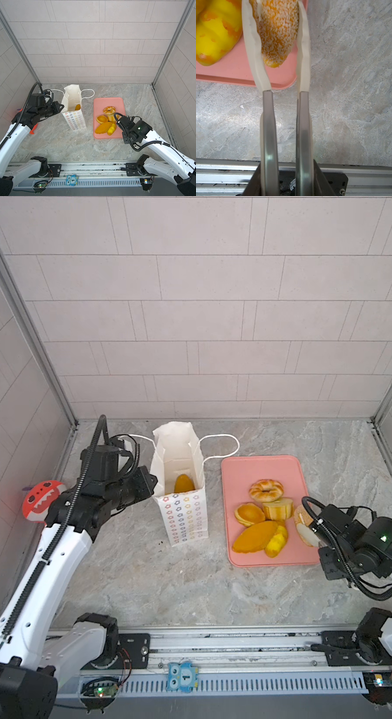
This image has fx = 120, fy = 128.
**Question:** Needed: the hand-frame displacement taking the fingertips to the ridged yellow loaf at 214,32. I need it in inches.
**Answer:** 3.7 to the left / 3.6 up / 4.5 forward

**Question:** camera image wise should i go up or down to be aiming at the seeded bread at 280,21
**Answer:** up

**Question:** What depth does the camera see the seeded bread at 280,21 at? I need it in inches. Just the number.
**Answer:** 4.1

